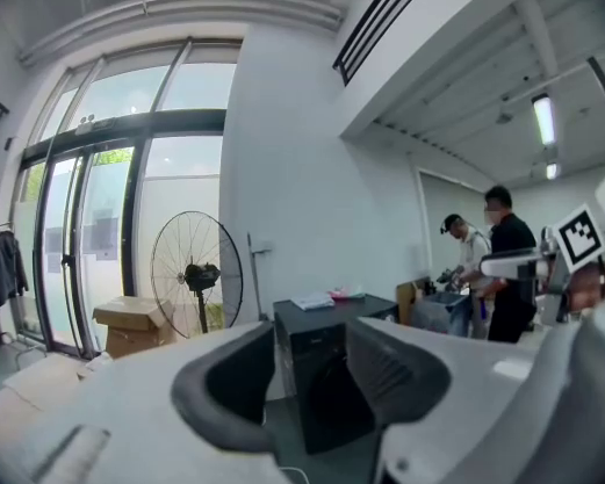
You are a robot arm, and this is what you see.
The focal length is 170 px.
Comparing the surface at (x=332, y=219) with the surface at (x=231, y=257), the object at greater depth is the surface at (x=332, y=219).
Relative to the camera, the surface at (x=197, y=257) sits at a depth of 1.2 meters.
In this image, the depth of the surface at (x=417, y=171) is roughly 2.0 meters.
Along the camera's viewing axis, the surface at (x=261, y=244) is 1.4 meters out.
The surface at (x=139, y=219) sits 1.3 meters from the camera.
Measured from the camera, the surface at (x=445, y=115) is 1.4 meters away.
